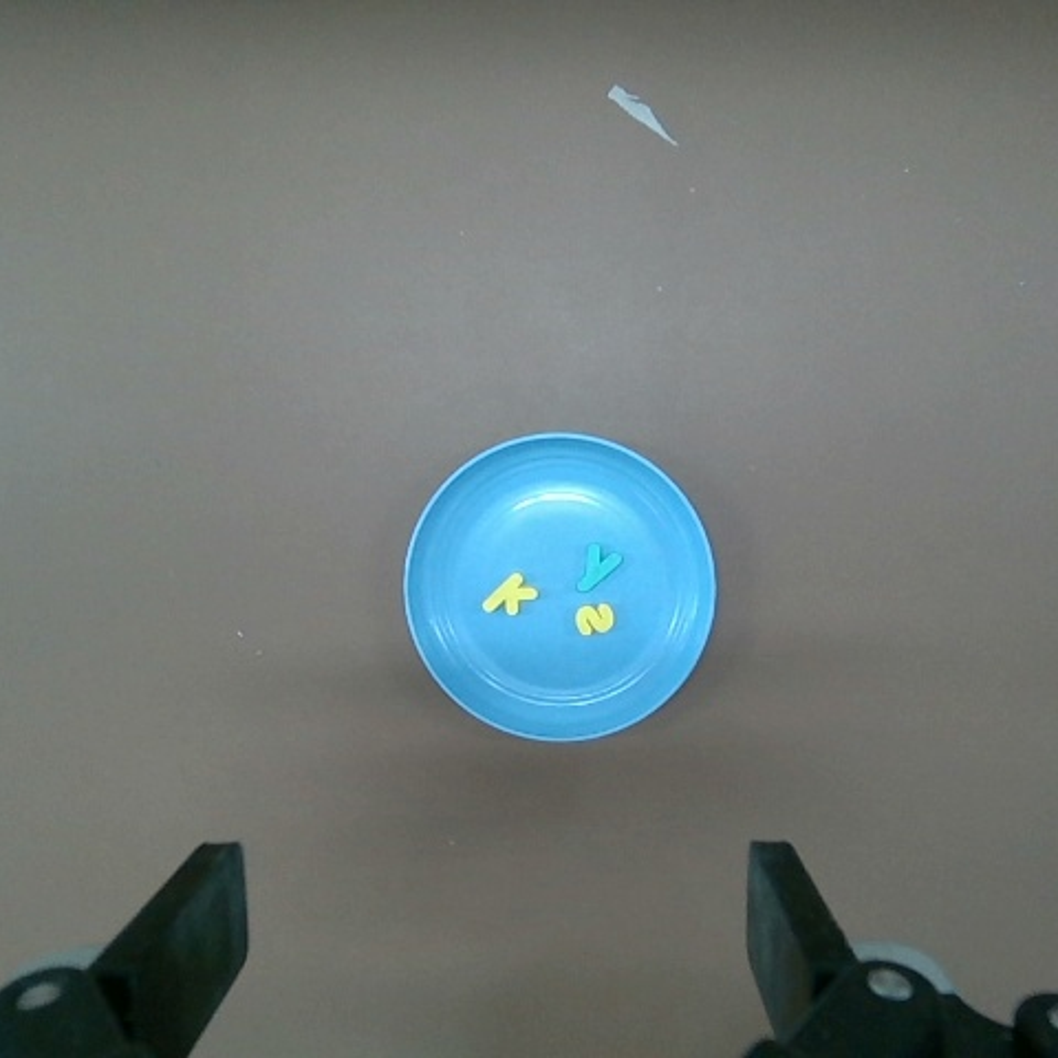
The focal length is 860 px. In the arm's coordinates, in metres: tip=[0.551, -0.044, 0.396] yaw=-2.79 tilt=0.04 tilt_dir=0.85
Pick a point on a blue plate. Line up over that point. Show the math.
Blue plate: pixel (558, 567)
Where the gripper would land: (562, 567)
Offset right in the picture ≈ -0.002 m
Offset up in the picture ≈ 0.000 m
Picture right, in the arm's axes = (cos(yaw), sin(yaw)) = (cos(-2.79), sin(-2.79)) = (-0.939, -0.344)
Picture up, in the arm's axes = (-sin(yaw), cos(yaw)) = (0.344, -0.939)
Move = offset right * picture right + offset up * picture up = -0.002 * (-0.939, -0.344) + 0.000 * (0.344, -0.939) = (0.002, 0.001) m
Goal = tip + move = (0.551, -0.044) + (0.002, 0.001) = (0.553, -0.043) m
Distance to move = sqrt(0.002^2 + 0.001^2) = 0.002 m
Lined up before moving (within 0.02 m)? 0.002 < 0.02, so yes
